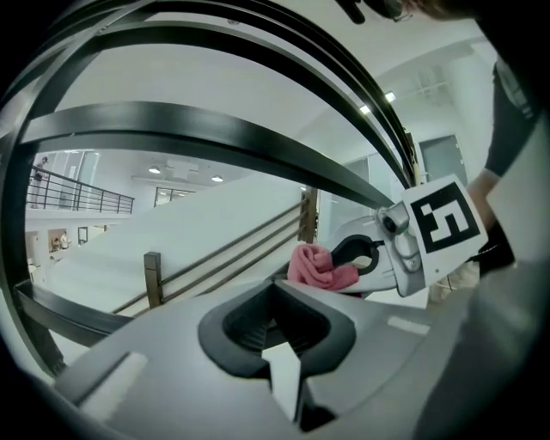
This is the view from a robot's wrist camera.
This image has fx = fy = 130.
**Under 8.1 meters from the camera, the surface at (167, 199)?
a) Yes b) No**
a

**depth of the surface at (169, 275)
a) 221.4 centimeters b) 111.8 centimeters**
b

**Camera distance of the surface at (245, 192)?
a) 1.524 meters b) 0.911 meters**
a

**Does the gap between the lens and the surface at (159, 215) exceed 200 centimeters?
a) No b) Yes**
a

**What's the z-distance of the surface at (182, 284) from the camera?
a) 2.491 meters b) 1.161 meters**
b

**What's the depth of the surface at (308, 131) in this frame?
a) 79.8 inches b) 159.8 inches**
a

